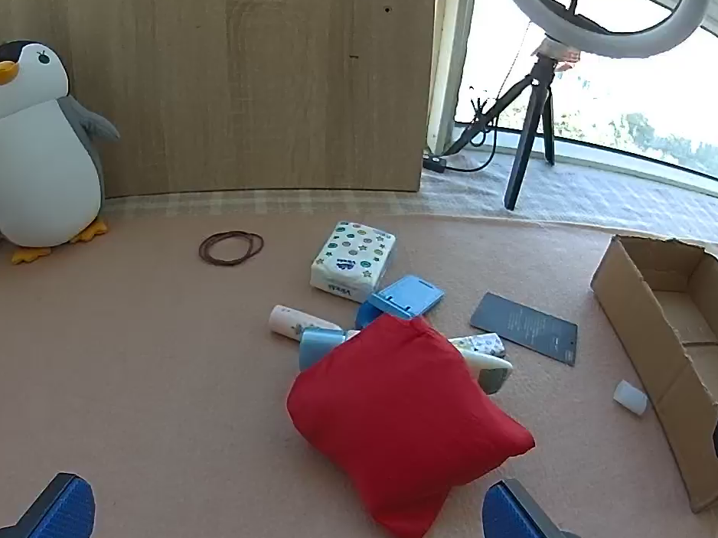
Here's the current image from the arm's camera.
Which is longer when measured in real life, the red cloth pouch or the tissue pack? The red cloth pouch
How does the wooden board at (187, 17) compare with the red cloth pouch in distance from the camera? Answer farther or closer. Farther
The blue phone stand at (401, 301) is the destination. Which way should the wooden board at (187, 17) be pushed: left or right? Right
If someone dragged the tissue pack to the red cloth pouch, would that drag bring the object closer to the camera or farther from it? Closer
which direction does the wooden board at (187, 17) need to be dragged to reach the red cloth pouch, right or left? Right
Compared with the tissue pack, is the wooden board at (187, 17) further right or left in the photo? Left
